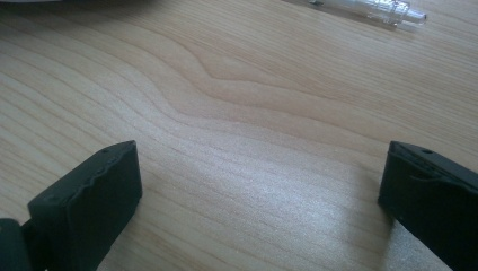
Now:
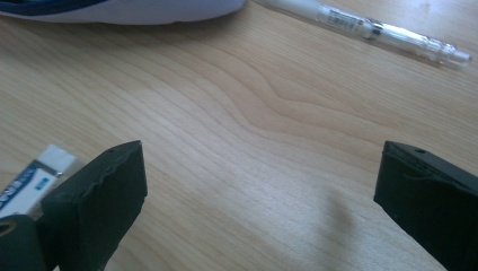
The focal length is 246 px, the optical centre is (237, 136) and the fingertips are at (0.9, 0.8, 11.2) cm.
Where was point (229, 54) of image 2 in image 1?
[155, 32]
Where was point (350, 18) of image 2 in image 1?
out of view
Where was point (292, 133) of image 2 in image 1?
[225, 118]
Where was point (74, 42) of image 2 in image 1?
out of view
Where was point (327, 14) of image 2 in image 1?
out of view
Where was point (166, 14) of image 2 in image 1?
out of view
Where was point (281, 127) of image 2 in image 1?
[212, 111]
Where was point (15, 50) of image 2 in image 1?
out of view
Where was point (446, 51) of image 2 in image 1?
[399, 10]
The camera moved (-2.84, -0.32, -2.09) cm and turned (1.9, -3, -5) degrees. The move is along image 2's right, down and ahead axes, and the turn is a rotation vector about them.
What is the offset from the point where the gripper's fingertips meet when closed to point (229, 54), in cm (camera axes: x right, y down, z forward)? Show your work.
In image 1: (155, 32)
Lens distortion: small
With the camera's turn undone = (155, 32) rotated by (-1.9, 3, 5) degrees = (179, 37)
Parallax in x = 179 − 229 = -50 px
Pixels from centre = 179 − 237 = -58 px
Depth = (focal length × move right − pixels from centre × move ahead) / parallax = (246 × (-2.84) − (-58) × (-2.09)) / (-50) = (-698.64 − 121.22) / (-50) = -819.86 / (-50) = 16.4 cm
Right of the camera = (x − centre x) × depth / focal length = (229 − 237) × 16.4 / 246 = -0.5 cm
Down from the camera = (y − centre y) × depth / focal length = (54 − 136) × 16.4 / 246 = -5.5 cm
From the fingertips = (right, down, depth) − fingertips = (-0.5, -5.5, 16.4) − (0.9, 0.8, 11.2) = (-1.4, -6.3, 5.2) cm
Between the fingers? no
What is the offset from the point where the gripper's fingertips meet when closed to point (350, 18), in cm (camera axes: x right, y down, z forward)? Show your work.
In image 1: out of view, so can't triangulate
Depth by eye ≈ 16.5 cm
Right of the camera = (x − centre x) × depth / focal length = (350 − 237) × 16.5 / 246 = 7.6 cm
Down from the camera = (y − centre y) × depth / focal length = (18 − 136) × 16.5 / 246 = -7.9 cm
From the fingertips = (right, down, depth) − fingertips = (7.6, -7.9, 16.5) − (0.9, 0.8, 11.2) = (6.7, -8.7, 5.3) cm
Between the fingers? no
